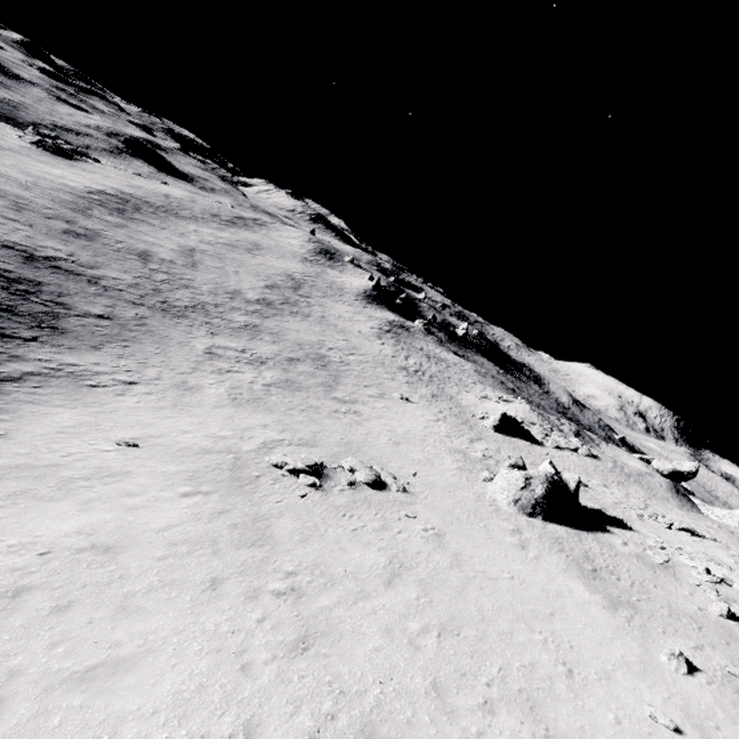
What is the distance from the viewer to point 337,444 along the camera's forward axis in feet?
84.1

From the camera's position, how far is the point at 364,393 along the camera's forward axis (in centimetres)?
4271

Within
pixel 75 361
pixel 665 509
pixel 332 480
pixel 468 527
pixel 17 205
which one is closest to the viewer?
pixel 468 527

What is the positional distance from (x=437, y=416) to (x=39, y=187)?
202 ft

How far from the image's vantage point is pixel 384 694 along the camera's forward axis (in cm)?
876

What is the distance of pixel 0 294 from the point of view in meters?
25.9

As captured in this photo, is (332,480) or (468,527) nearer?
(468,527)

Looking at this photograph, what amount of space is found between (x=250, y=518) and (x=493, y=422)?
3442 cm

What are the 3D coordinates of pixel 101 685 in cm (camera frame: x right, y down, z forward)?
(-499, 590, 752)

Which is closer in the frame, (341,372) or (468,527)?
(468,527)

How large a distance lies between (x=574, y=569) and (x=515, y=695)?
8.84 metres

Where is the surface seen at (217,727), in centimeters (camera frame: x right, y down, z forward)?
(-273, 646, 726)

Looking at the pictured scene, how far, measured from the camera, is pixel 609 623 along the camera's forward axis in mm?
13543

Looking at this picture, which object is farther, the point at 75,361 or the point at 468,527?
the point at 75,361

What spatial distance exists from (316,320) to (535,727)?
2251 inches

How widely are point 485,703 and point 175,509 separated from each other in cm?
1067

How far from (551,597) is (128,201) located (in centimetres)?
9247

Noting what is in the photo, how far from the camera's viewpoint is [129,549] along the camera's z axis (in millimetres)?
11421

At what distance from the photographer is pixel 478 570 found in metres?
15.0

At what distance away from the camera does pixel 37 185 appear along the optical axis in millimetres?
58706

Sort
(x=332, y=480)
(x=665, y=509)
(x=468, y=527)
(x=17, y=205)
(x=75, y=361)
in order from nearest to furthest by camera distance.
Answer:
(x=468, y=527), (x=332, y=480), (x=75, y=361), (x=665, y=509), (x=17, y=205)

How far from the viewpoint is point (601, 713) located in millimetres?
9747

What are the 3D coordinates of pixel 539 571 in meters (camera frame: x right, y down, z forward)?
(6.51, 7.78, 16.06)
